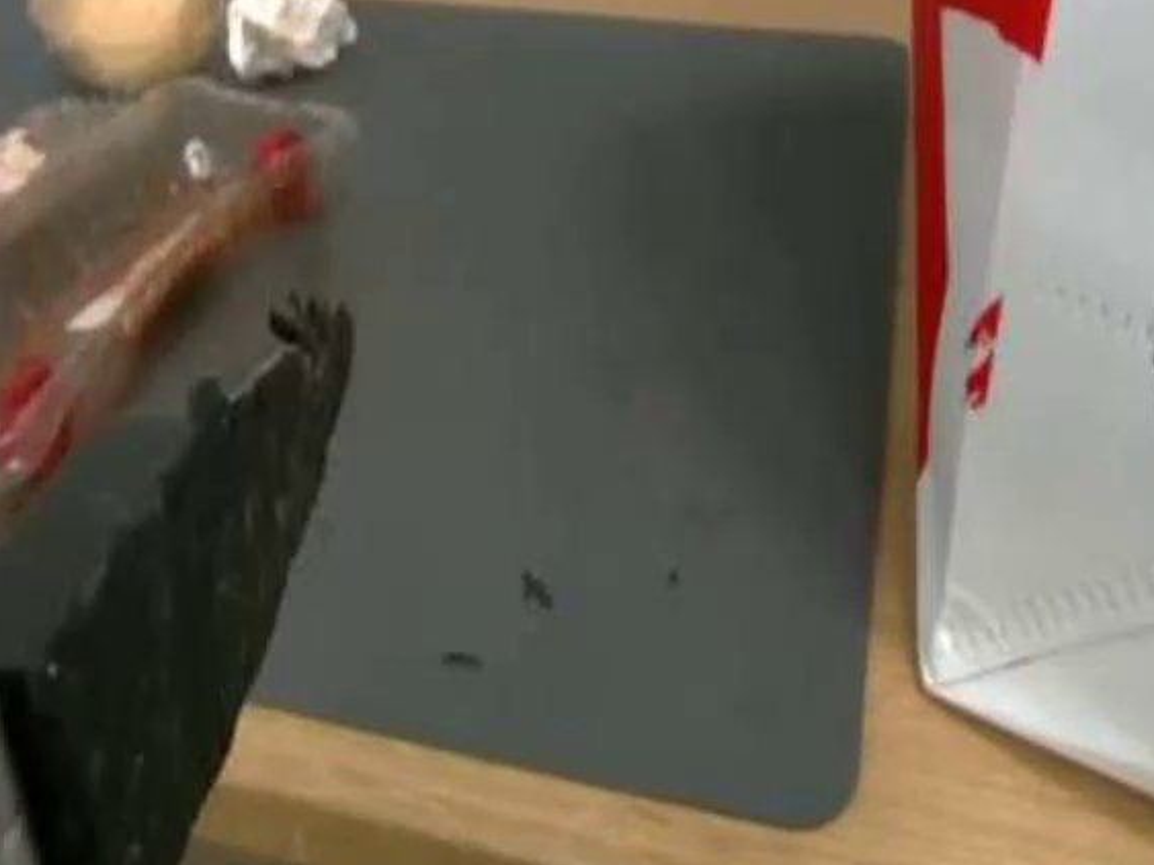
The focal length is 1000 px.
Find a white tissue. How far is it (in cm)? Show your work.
Pixel: (285, 29)
Edge pixels: (226, 24), (353, 24)
Size in pixels = 353 - 226 = 127 px
True size: about 6.3 cm
Distance = focal length * true size / size in pixels = 1000 * 6.3 / 127 = 49.6 cm
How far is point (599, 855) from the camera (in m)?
0.243
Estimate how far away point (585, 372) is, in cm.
36.7
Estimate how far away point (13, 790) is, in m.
0.069
